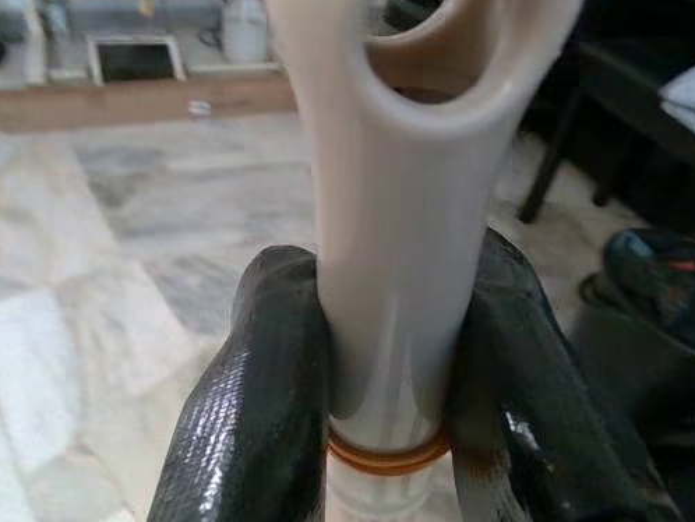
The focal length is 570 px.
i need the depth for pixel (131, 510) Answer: 791 mm.
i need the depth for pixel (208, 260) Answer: 1146 mm.
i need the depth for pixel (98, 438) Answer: 852 mm.
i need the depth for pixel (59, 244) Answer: 1118 mm.
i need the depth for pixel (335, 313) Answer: 74 mm.
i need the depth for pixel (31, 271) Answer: 1060 mm.
